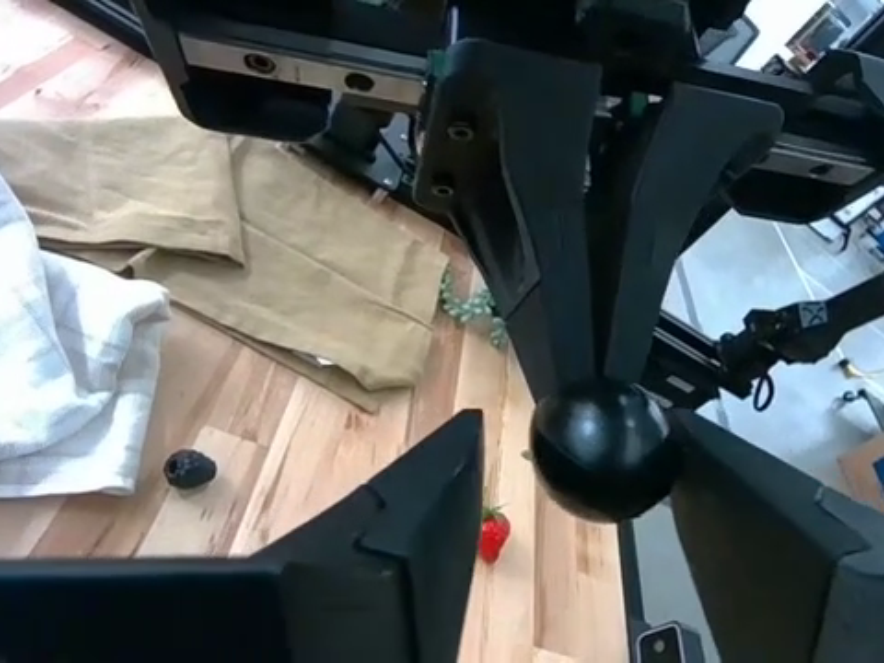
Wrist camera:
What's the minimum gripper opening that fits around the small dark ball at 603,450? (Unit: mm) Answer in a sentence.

It's about 22 millimetres across.

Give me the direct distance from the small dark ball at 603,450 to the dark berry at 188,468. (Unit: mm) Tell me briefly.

About 339 millimetres apart.

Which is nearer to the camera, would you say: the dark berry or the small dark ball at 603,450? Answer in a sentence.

The small dark ball is nearer the lens.

